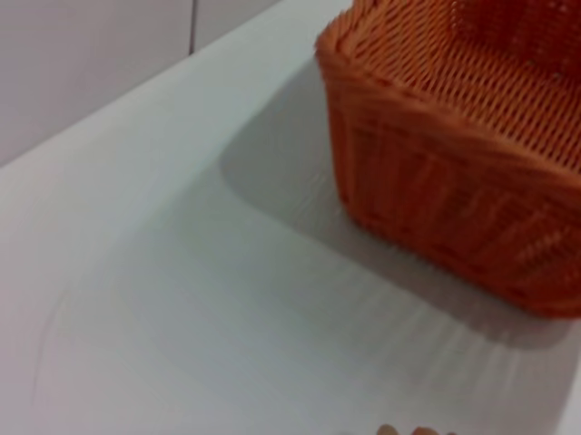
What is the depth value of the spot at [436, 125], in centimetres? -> 20.2
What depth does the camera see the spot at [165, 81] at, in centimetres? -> 34.5
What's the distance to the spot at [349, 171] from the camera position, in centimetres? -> 25.8
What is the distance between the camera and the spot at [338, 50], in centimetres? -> 22.5
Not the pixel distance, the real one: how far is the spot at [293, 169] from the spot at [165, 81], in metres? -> 0.102
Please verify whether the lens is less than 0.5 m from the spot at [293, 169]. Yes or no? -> yes
